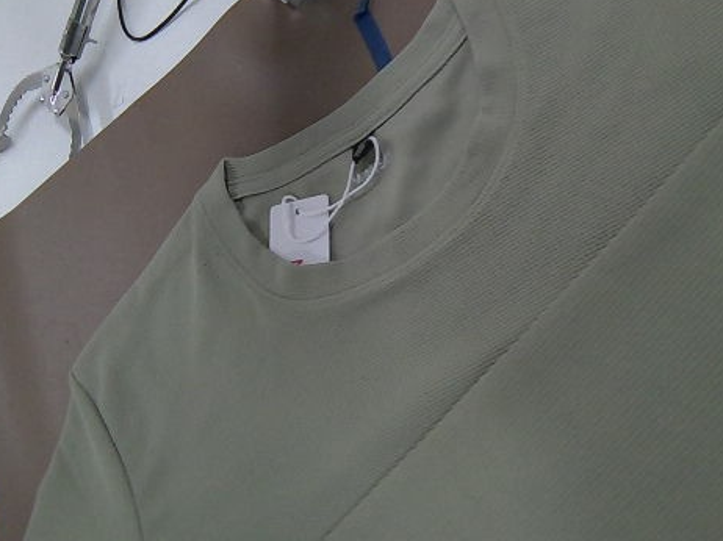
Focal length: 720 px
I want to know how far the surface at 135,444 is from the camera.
Close to 43.6 centimetres.
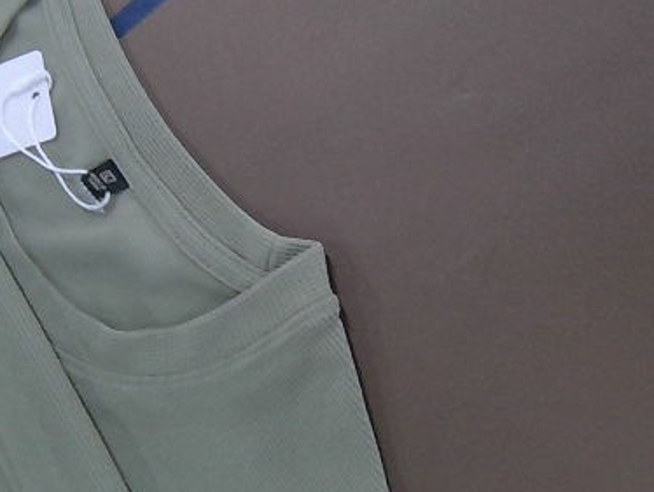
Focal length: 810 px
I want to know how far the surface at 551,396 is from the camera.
Close to 27.3 centimetres.
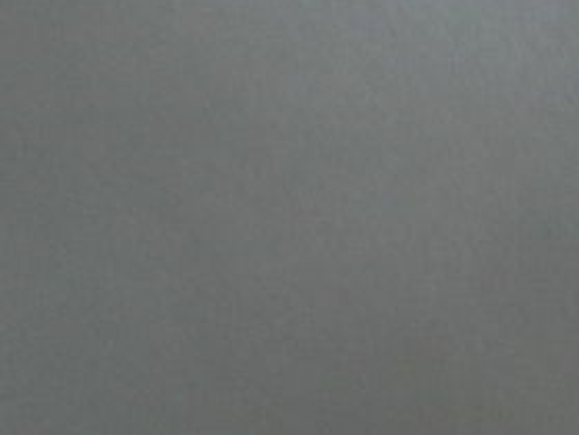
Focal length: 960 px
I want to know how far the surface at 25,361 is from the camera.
Close to 24.7 centimetres.
